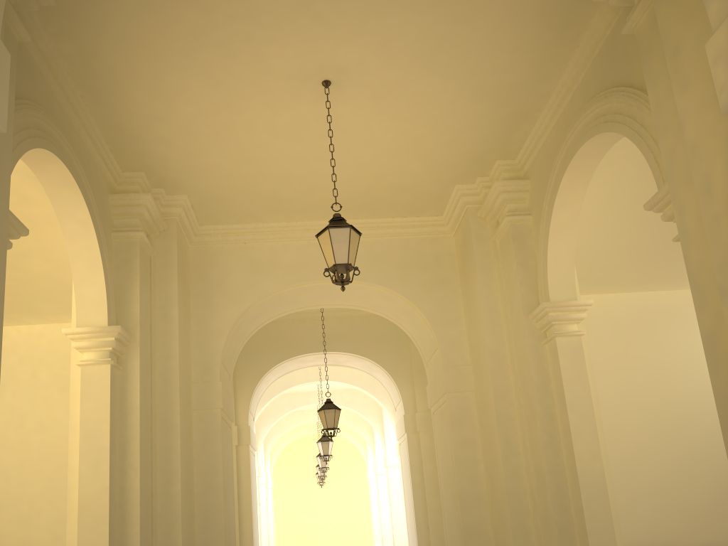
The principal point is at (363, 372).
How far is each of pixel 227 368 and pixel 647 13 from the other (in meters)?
7.74

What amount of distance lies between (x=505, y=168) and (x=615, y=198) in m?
2.80

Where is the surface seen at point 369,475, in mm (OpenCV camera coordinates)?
(263, 5072, 30676)

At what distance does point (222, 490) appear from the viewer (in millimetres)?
9431

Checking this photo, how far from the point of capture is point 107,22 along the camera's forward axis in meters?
6.05

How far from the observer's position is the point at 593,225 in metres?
11.7

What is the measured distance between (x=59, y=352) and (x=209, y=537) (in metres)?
7.42

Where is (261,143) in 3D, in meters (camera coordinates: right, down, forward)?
(-1.35, -3.00, 8.17)

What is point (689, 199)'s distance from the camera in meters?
4.83

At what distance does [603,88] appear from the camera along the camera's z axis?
665 cm

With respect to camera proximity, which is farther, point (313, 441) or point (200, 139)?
point (313, 441)

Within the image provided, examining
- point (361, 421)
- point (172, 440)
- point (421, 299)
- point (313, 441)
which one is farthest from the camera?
point (313, 441)

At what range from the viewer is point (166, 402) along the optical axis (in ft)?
28.5

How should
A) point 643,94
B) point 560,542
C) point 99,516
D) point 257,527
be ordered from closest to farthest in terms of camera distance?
point 643,94 < point 99,516 < point 560,542 < point 257,527

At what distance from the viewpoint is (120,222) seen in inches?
334

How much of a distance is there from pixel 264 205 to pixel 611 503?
663cm

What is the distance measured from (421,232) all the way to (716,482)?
32.1 feet

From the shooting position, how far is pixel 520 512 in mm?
8698

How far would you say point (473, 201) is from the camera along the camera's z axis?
9.71 meters

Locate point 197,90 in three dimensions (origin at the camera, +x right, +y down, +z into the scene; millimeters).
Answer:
(-1898, -3207, 7088)

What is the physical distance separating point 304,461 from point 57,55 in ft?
101

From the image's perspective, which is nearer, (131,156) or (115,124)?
(115,124)

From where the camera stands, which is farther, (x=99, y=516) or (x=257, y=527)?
(x=257, y=527)
